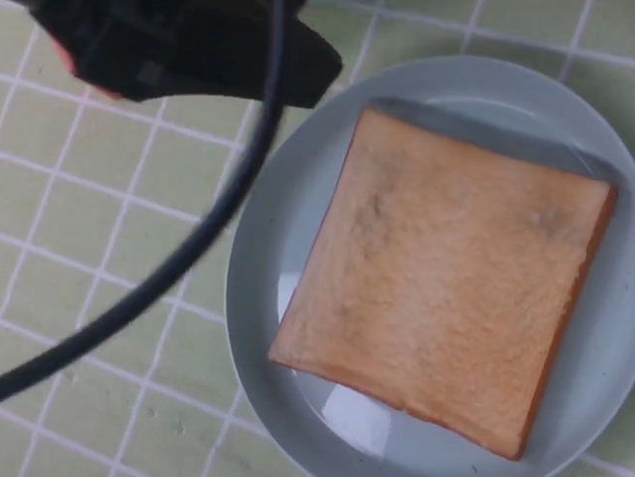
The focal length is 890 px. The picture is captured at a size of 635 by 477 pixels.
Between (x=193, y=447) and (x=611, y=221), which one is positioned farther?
(x=193, y=447)

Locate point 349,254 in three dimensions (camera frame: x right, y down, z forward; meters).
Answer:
(0.013, 0.007, 0.379)

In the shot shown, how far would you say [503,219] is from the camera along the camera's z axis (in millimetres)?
352

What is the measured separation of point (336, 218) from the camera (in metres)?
0.386

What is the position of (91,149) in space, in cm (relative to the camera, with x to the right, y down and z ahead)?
(-11.4, -4.5, 47.6)

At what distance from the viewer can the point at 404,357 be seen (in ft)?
1.177

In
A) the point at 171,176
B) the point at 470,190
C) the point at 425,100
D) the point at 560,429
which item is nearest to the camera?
the point at 560,429

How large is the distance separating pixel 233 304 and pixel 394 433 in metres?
0.091

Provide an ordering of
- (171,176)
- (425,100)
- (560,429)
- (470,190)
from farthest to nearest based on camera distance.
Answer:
(171,176), (425,100), (470,190), (560,429)

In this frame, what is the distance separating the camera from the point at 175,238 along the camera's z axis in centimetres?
44.2

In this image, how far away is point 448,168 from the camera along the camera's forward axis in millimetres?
368

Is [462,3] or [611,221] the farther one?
[462,3]

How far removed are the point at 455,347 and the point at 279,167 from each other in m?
0.118

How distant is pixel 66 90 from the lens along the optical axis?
0.493 metres

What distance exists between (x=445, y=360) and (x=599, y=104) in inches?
4.93

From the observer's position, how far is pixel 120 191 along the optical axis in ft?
1.517

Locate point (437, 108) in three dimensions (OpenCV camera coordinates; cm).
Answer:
(5.3, -5.7, 39.4)

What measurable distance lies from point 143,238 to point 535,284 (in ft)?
0.661

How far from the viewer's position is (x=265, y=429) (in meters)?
0.374

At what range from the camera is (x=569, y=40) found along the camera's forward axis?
14.98 inches

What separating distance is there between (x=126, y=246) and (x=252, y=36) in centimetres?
17.9

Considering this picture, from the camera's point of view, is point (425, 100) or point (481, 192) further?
point (425, 100)

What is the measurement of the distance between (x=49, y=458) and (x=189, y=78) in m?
0.225
